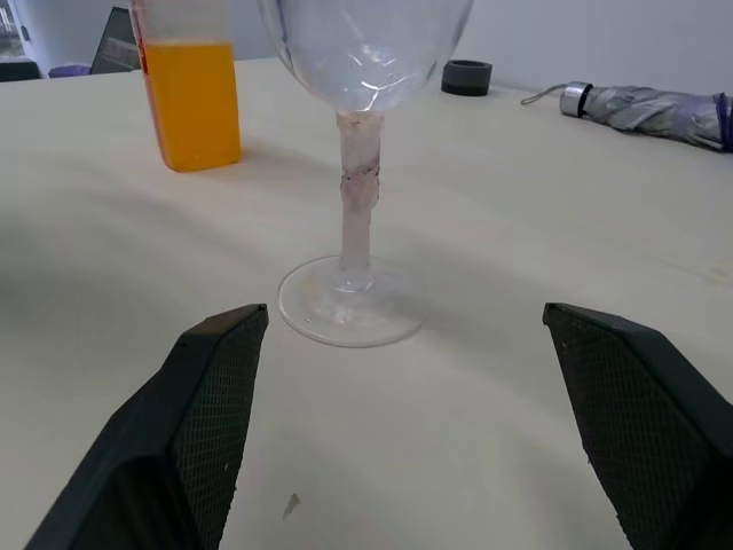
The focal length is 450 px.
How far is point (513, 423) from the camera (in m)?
0.145
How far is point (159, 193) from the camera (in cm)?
29.4
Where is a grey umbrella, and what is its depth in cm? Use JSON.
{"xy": [680, 117], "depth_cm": 43.8}
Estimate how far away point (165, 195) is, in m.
0.291
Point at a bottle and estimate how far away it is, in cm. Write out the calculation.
Pixel: (184, 37)
Endpoints: (147, 87), (234, 76)
Size in the image = sqrt((234 - 147)^2 + (87 - 76)^2) = 88 px
Physical size ≈ 5.8 cm
Depth = focal length * physical size / size in the image = 450 * 5.8 / 88 = 29.7 cm
